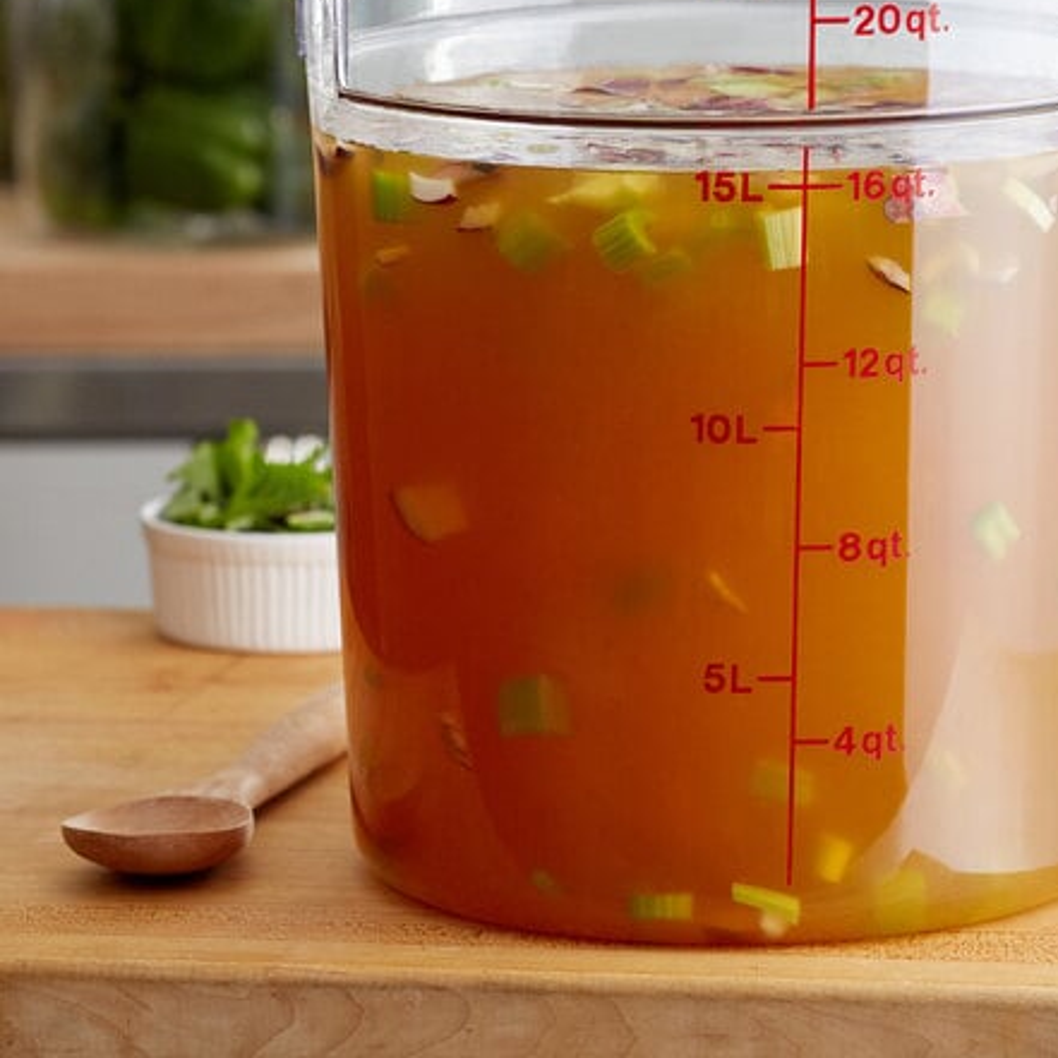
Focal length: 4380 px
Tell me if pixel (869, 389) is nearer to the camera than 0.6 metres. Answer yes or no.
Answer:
No
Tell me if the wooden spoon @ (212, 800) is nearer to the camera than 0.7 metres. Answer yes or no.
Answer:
No
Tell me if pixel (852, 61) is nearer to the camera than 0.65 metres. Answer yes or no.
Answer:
No
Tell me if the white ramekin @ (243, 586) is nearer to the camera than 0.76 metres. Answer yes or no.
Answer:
No
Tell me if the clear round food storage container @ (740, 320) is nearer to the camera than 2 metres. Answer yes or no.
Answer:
Yes
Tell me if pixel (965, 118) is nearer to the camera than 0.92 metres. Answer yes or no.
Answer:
No
